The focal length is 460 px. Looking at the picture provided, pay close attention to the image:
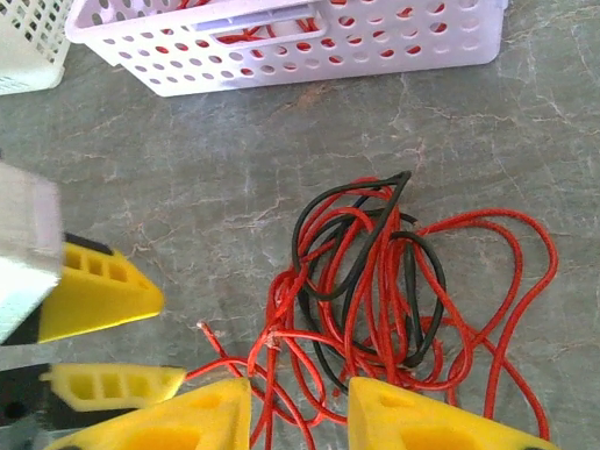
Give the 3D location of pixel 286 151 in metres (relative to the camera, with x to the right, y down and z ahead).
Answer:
(-0.008, -0.046, 0.287)

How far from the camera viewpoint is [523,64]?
24.9 centimetres

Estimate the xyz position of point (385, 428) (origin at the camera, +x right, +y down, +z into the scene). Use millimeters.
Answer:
(13, 31, 69)

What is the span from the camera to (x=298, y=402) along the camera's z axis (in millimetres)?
232

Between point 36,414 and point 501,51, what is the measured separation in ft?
0.920

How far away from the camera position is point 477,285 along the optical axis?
220 millimetres

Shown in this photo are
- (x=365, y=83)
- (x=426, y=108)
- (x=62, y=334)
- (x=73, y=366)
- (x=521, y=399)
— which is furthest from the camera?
(x=365, y=83)

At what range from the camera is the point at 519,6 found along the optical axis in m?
0.263

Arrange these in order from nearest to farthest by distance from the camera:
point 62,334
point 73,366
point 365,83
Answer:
1. point 73,366
2. point 62,334
3. point 365,83

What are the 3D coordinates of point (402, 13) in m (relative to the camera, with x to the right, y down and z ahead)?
(0.051, -0.104, 0.223)

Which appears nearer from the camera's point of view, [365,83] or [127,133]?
[365,83]

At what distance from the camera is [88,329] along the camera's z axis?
22.5cm

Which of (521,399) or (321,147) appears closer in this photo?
(521,399)

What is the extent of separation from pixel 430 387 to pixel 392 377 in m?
0.019

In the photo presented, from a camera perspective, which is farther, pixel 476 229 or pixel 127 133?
pixel 127 133

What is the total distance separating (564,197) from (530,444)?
188 millimetres

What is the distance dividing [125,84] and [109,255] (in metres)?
0.196

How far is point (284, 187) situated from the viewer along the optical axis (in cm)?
27.8

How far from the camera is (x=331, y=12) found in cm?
22.5

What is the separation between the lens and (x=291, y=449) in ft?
0.739

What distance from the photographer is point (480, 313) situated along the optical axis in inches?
8.48

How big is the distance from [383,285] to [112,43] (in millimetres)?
220

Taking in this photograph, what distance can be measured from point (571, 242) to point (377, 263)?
0.092 metres
